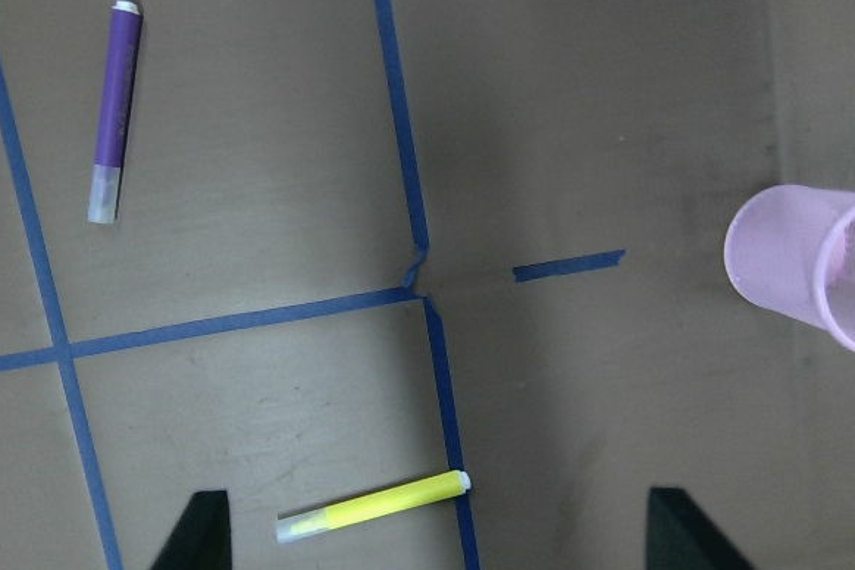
Input: Say whether the arm needs to shift left or right to align with the purple pen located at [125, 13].
A) left
B) right
Output: A)
Input: Tell me the gap between the fingertips and the pink cup.
A) 312 millimetres
B) 488 millimetres
Output: A)
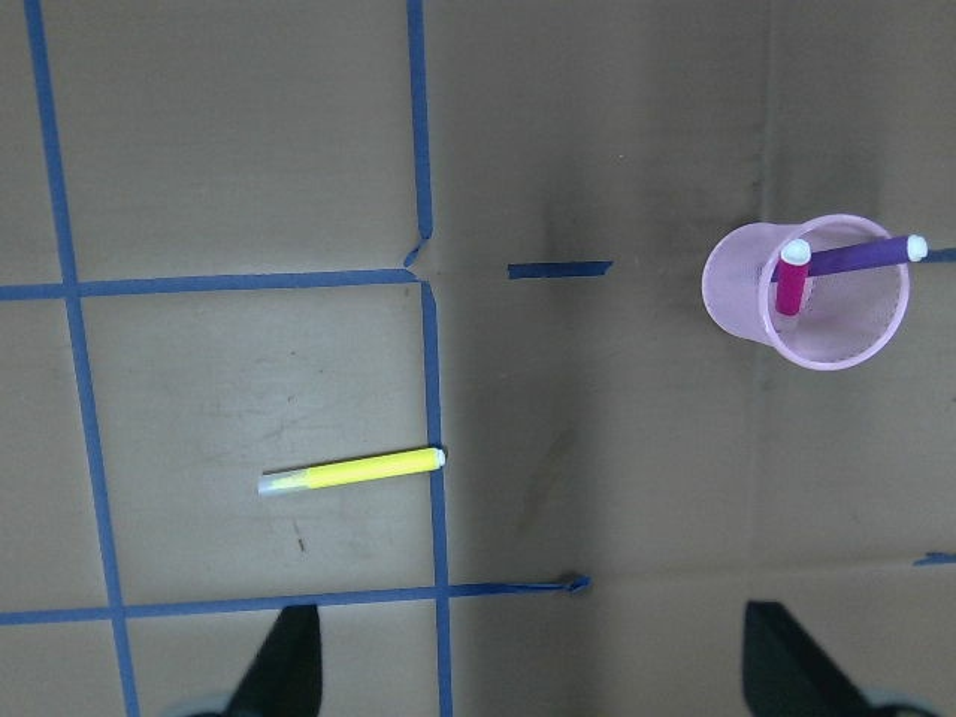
Input: Say whether the arm needs to shift left or right to align with the pink cup.
A) left
B) right
Output: B)
Input: Tell me the gap between the fingertips and the pink pen.
A) 291 millimetres
B) 465 millimetres
Output: A)
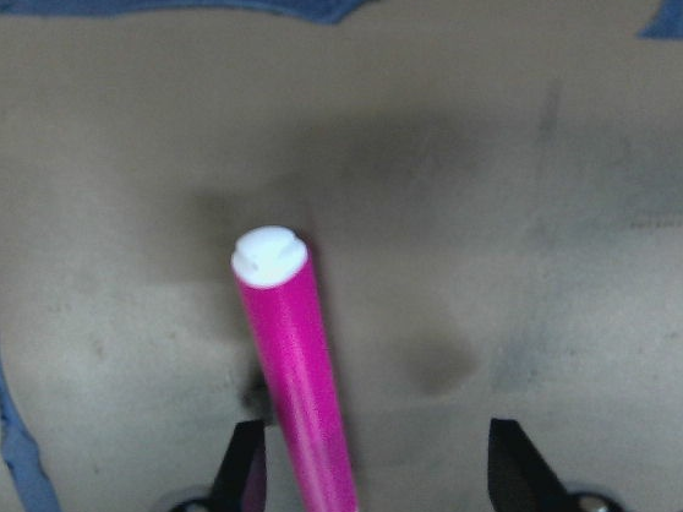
Input: Say whether the arm needs to shift left or right to align with the pink pen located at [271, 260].
A) right
B) left
Output: B)
